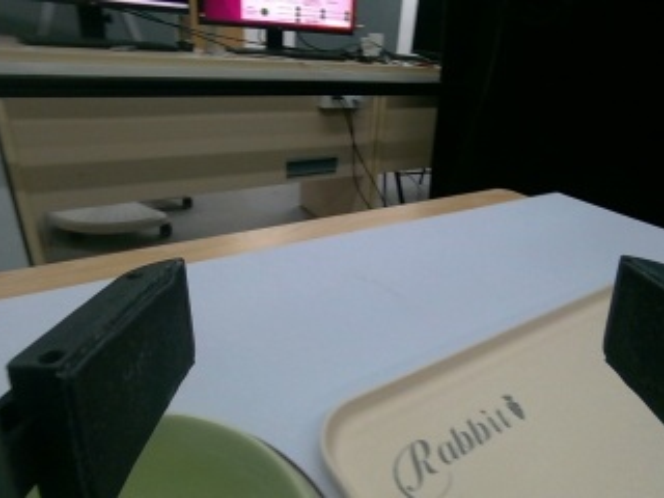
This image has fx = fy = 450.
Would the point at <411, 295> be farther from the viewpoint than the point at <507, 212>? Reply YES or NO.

NO

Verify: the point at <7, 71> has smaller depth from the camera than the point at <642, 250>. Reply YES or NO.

NO

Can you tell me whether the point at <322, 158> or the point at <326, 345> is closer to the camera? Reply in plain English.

Comparing the point at <322, 158> with the point at <326, 345>, the nearer to the camera is the point at <326, 345>.

